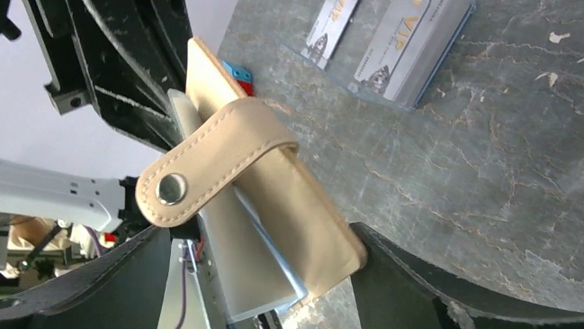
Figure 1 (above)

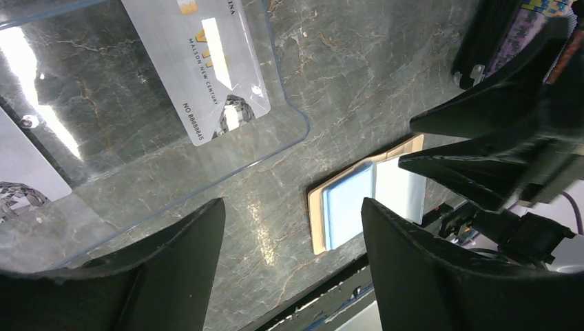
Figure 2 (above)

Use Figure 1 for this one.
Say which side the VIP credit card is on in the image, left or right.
Right
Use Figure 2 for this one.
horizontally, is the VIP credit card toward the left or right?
Left
